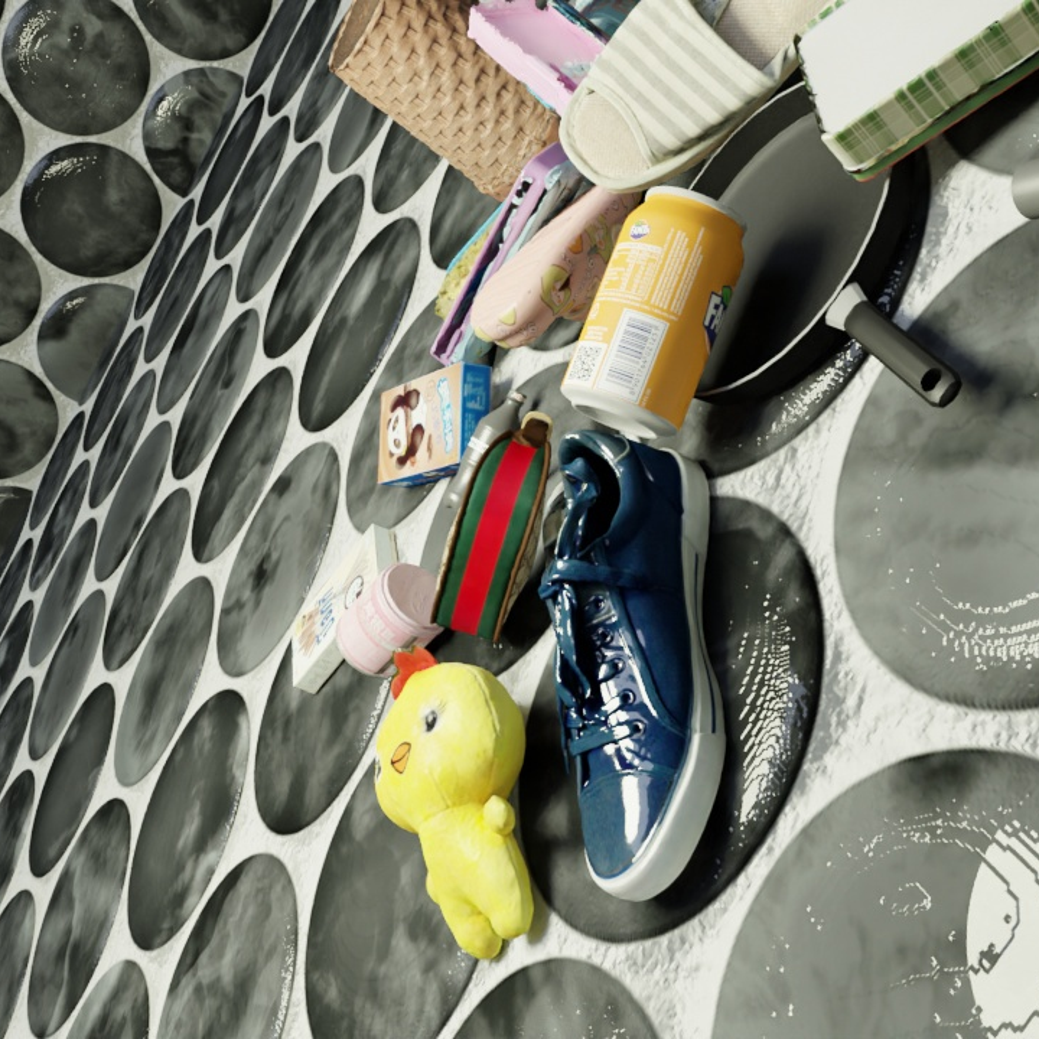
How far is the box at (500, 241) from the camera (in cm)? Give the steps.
Edge pixels: (560, 146), (442, 363)
Real size across the line of sight ≈ 20.6 cm
Apparent size = √((560 - 442)² + (363 - 146)²) = 247 px
Focal length ≈ 1320 px
Distance from the camera = focal length · real size / apparent size = 1320 · 20.6 / 247 = 110.1 cm
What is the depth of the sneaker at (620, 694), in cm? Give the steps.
Edge pixels: (617, 433), (646, 899)
Real size across the line of sight ≈ 27.0 cm
Apparent size = √((646 - 617)² + (899 - 433)²) = 467 px
Distance from the camera = focal length · real size / apparent size = 1320 · 27.0 / 467 = 76.3 cm
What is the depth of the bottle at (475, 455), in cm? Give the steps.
Edge pixels: (518, 391), (443, 502)
Real size across the line of sight ≈ 10.9 cm
Apparent size = √((518 - 443)² + (502 - 391)²) = 134 px
Distance from the camera = focal length · real size / apparent size = 1320 · 10.9 / 134 = 107.4 cm
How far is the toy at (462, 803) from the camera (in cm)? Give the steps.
Edge pixels: (456, 662), (472, 957)
Real size across the line of sight ≈ 19.3 cm
Apparent size = √((472 - 456)² + (957 - 662)²) = 295 px
Distance from the camera = focal length · real size / apparent size = 1320 · 19.3 / 295 = 86.4 cm
